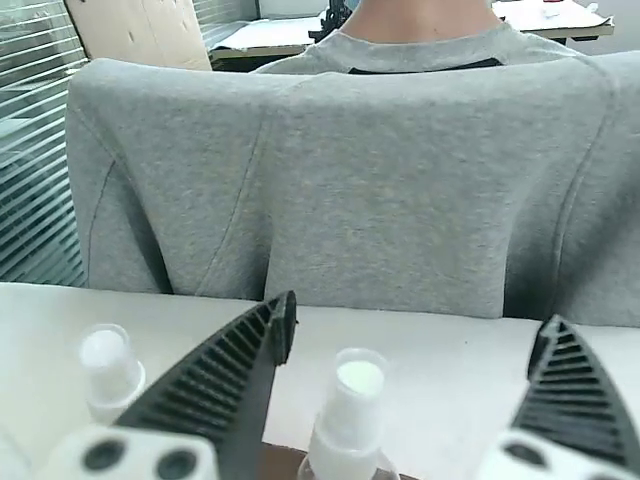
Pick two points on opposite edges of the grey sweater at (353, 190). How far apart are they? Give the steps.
Physical size ≈ 22.1 cm
Endpoints: (346, 307), (364, 43)
Size in pixels = √((364 - 346)² + (307 - 43)²) = 265 px
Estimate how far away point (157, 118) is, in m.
0.306
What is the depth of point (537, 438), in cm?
7.4
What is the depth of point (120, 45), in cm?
107.5
